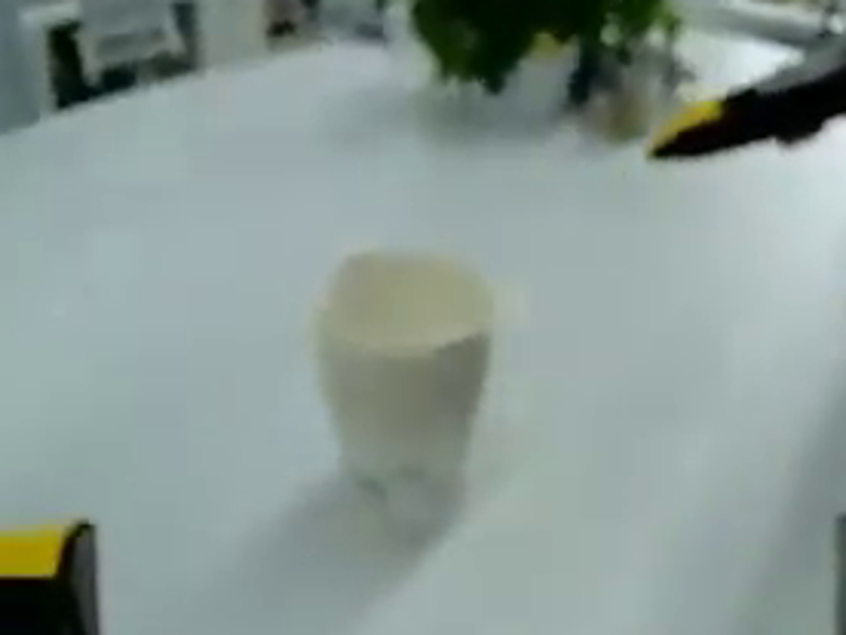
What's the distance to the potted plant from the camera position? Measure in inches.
28.6 in
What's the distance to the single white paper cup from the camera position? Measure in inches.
9.3 in
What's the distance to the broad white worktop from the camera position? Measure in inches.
13.9 in
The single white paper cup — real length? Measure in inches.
4.1 in
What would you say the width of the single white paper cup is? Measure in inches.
2.7 in
